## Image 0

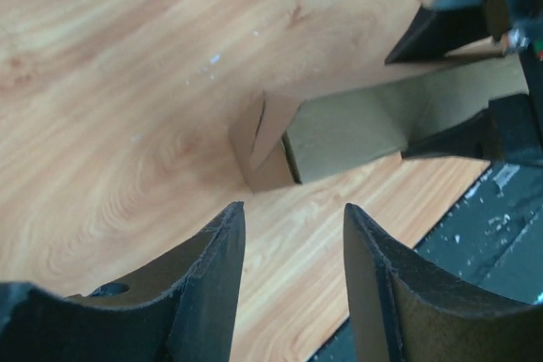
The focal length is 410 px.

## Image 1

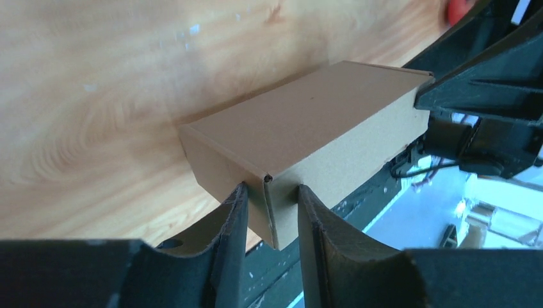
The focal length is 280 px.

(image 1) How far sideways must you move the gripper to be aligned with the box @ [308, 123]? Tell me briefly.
My estimate is 0.021 m to the right.
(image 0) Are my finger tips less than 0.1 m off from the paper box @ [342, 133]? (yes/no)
yes
